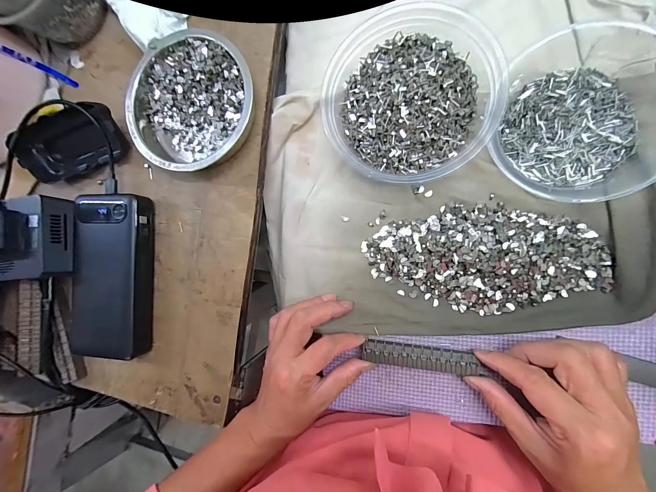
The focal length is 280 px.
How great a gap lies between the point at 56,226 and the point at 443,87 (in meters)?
0.36

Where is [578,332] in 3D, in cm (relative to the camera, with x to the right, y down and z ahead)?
(20.6, 7.1, 23.1)

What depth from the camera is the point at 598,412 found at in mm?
177

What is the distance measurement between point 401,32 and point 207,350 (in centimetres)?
32.4

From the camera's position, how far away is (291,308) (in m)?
0.25

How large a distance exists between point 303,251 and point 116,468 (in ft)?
4.80

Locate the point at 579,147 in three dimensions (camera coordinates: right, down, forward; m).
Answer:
(0.193, -0.076, 0.215)

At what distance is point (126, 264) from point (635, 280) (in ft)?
1.36

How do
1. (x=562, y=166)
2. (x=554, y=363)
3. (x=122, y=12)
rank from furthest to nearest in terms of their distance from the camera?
(x=122, y=12)
(x=562, y=166)
(x=554, y=363)

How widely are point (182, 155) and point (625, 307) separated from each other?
0.40 metres

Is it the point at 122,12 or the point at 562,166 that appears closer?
the point at 562,166

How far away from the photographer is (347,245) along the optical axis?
0.880 ft

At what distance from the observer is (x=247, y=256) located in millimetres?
260

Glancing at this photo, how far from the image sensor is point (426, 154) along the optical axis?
0.746 feet

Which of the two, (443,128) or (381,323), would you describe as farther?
(381,323)

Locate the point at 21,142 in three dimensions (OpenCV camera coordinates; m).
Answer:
(-0.297, -0.100, 0.272)

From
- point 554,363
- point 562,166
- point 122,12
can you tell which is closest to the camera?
point 554,363

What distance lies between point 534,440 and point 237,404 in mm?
252

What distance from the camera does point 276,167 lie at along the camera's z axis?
301mm

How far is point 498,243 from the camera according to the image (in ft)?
0.74

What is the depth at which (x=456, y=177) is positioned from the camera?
25.0cm

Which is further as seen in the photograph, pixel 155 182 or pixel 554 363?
pixel 155 182

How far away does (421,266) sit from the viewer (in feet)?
0.80
